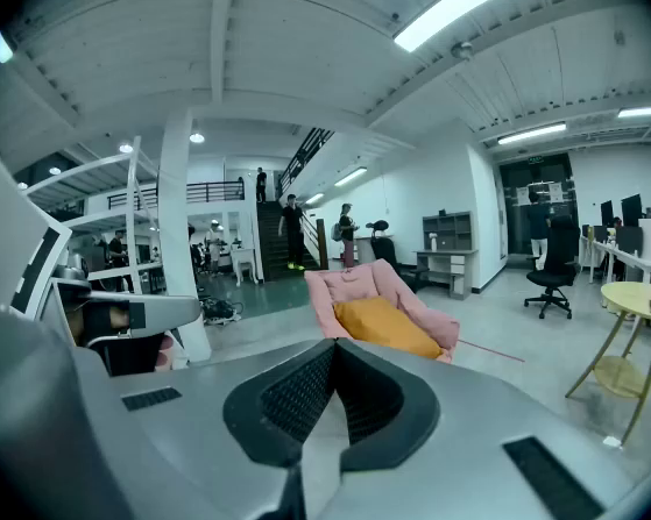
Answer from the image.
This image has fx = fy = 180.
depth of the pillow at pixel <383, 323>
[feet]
2.6
